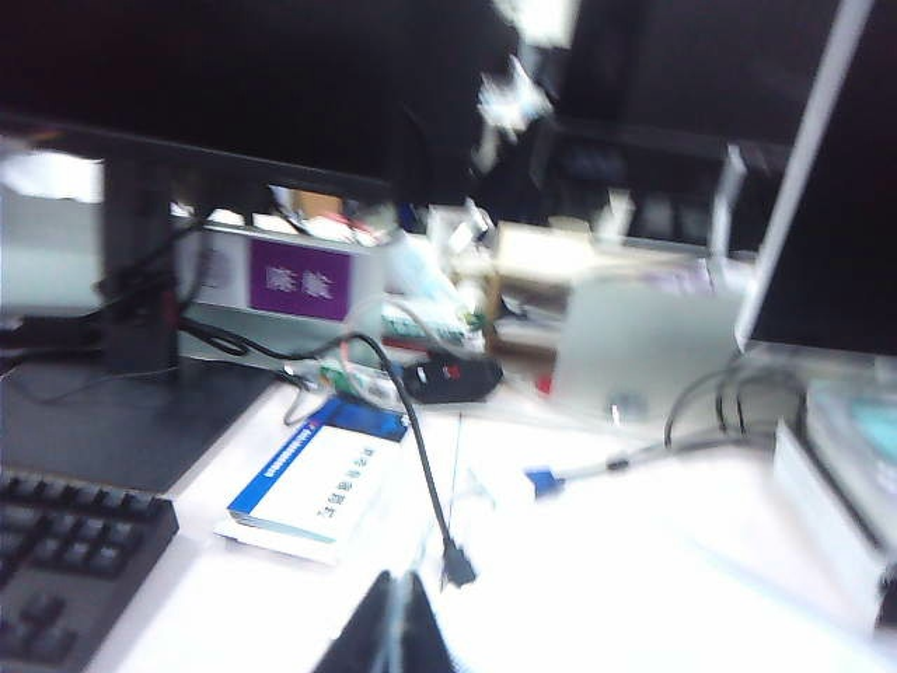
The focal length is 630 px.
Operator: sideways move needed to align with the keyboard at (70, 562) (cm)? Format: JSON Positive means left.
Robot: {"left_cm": 24}
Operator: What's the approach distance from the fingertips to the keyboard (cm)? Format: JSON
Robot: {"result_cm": 22}
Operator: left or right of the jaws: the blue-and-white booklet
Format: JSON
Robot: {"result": "left"}
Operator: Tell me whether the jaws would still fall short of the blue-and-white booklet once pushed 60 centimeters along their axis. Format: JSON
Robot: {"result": false}
